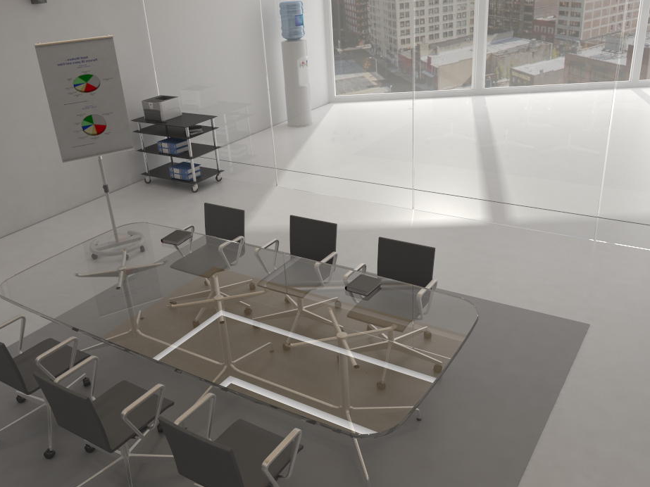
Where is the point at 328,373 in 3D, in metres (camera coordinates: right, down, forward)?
(0.02, 0.65, 3.15)

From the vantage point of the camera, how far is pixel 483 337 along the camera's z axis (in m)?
4.61

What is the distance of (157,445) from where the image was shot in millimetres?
3771

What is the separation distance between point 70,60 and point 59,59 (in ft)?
0.31

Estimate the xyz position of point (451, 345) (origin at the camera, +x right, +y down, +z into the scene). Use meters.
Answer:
(0.66, 0.54, 3.31)

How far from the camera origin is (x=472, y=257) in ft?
19.0

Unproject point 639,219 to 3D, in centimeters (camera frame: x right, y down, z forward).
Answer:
(284, -21, 566)

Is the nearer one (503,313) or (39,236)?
(503,313)

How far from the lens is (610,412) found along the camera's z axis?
383cm

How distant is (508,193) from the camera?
20.5 feet

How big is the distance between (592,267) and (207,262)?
3350mm

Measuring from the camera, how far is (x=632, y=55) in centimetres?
518

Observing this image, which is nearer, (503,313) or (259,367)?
(259,367)

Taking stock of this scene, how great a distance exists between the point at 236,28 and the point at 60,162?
2604mm

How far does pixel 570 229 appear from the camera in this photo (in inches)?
238

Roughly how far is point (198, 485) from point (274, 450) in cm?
82

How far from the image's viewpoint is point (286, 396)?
300 centimetres

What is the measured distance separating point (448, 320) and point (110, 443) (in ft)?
6.29

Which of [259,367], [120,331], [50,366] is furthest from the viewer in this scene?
[50,366]

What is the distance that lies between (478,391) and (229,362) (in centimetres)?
172

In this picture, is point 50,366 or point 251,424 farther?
point 50,366

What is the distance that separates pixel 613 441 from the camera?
3.61 m

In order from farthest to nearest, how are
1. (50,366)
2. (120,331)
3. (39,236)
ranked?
(39,236)
(50,366)
(120,331)
